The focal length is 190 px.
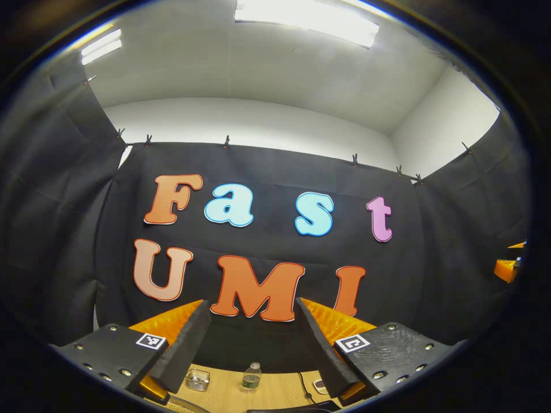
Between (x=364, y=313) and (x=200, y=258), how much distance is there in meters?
0.757

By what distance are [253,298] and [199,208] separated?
470mm

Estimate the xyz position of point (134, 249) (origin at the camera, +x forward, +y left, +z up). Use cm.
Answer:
(62.2, 62.3, -22.2)

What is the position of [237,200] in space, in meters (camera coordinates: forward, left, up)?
(0.752, 0.156, 0.029)

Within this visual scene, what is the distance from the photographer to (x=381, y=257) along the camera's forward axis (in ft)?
2.324

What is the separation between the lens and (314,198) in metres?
0.777

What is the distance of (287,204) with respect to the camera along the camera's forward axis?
757 mm

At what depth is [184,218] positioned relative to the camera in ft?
2.301

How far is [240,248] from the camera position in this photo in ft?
2.169

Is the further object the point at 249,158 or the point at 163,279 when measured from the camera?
the point at 249,158

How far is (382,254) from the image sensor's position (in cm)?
71.5

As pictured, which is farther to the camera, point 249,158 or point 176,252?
point 249,158

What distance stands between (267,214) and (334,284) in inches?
16.77

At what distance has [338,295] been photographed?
639 millimetres

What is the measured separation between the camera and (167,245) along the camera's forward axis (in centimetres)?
64.2

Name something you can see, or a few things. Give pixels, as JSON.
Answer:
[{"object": "small glass dish", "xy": [198, 379]}, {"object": "little bottle", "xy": [252, 376]}, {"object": "dark cable", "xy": [306, 392]}]

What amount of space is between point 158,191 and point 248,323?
77.8 centimetres
